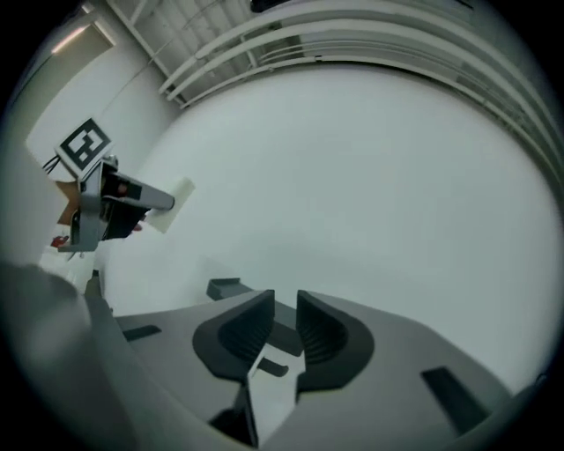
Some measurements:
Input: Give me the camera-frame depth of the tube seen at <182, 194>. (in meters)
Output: Around 0.192 m.
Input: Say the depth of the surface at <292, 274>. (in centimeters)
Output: The surface at <292, 274> sits about 23.3 cm away.
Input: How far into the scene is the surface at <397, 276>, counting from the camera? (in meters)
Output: Somewhere near 0.181 m.
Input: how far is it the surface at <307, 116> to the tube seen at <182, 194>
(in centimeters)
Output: It comes to 45.8 cm.
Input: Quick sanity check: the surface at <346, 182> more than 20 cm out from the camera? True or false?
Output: true
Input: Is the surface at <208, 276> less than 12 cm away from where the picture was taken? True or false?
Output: false
